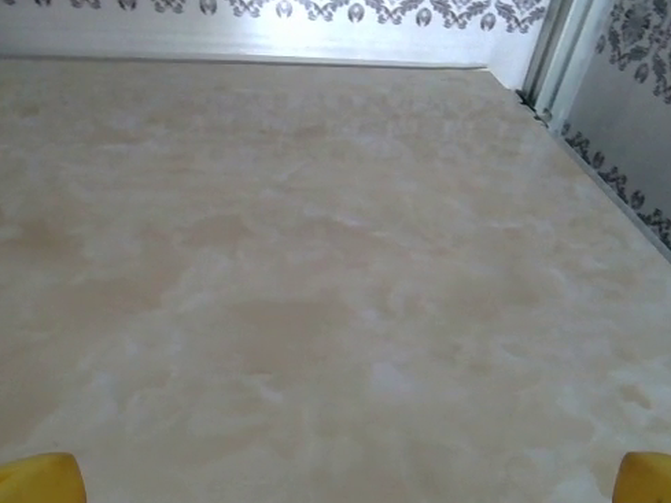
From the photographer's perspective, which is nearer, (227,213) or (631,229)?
(227,213)

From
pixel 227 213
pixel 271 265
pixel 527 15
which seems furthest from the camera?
pixel 527 15

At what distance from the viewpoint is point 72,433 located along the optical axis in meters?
0.19

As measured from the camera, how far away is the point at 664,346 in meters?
0.25

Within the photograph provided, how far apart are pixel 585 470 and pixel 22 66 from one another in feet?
1.47

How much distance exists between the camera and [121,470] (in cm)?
18.3

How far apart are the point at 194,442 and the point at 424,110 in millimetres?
315

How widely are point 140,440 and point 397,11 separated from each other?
1.311 ft

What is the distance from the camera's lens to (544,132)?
0.42m

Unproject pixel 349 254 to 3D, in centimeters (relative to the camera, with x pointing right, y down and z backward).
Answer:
(0.7, 0.2, -28.3)

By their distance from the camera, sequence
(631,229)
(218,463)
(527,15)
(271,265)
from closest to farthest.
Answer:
1. (218,463)
2. (271,265)
3. (631,229)
4. (527,15)

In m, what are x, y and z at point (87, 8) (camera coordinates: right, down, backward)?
(-0.188, -0.183, -0.418)

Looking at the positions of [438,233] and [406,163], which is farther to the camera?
[406,163]

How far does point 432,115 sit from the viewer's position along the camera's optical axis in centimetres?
41.9

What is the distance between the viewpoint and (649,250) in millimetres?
312

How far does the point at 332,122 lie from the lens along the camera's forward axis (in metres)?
0.39

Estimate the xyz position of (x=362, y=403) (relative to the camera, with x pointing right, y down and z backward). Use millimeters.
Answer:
(11, 61, -213)

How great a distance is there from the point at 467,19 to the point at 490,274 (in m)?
0.29

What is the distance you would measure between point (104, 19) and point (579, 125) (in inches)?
16.16

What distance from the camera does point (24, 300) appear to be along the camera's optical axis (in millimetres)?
237

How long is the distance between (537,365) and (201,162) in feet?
0.74

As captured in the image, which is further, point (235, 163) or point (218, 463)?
point (235, 163)

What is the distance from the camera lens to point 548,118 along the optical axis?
508mm
